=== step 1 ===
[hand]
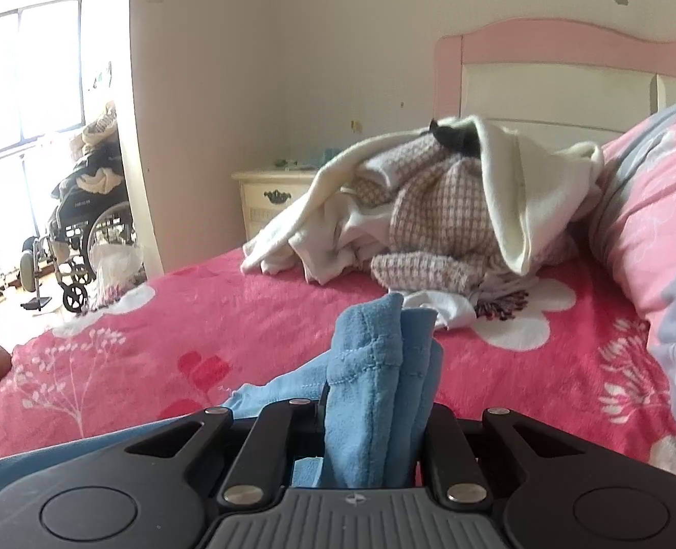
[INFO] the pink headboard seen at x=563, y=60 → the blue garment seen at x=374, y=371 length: 122.1 cm
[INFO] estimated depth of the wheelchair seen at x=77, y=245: 164.5 cm
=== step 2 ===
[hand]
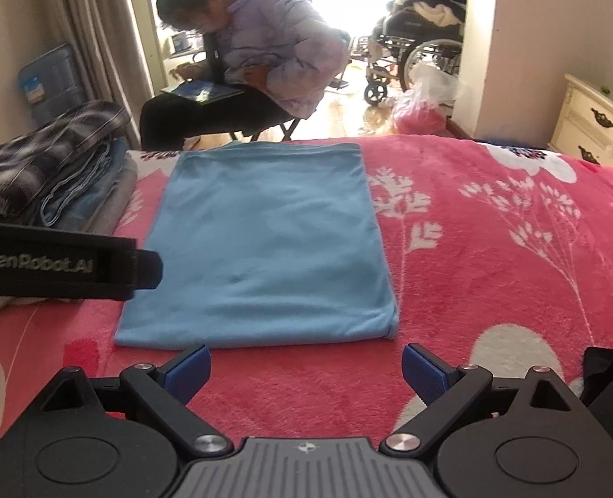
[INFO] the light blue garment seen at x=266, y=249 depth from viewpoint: 30.3 cm
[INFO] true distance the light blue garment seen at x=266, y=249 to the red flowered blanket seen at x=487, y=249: 22.2 cm
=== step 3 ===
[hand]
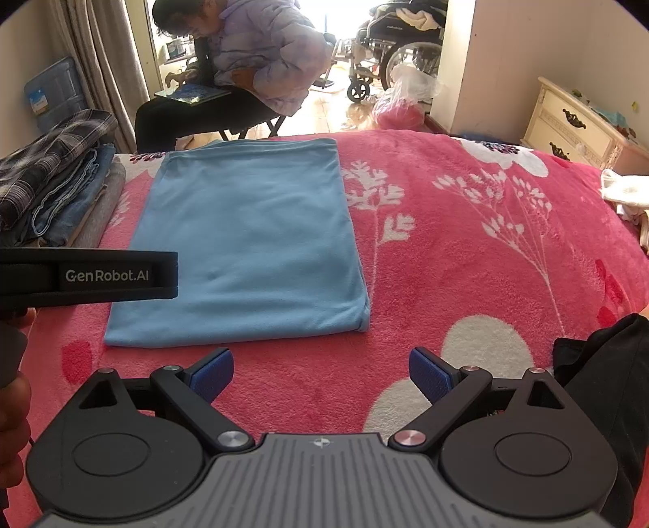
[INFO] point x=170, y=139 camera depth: 75.6 cm
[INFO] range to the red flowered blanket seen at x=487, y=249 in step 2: 29.8 cm
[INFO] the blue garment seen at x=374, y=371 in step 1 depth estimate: 7.4 cm
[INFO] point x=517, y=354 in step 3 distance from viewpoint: 22.3 cm
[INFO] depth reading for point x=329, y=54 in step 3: 63.6 cm
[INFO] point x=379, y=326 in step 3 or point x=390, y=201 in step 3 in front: Point x=379, y=326 in step 3
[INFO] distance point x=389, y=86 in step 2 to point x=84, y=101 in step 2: 171.2 cm
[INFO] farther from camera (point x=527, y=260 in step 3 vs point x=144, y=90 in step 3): Point x=144, y=90 in step 3
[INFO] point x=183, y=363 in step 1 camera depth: 39.2 cm
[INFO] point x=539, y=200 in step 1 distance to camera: 41.4 cm
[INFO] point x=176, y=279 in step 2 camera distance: 28.6 cm
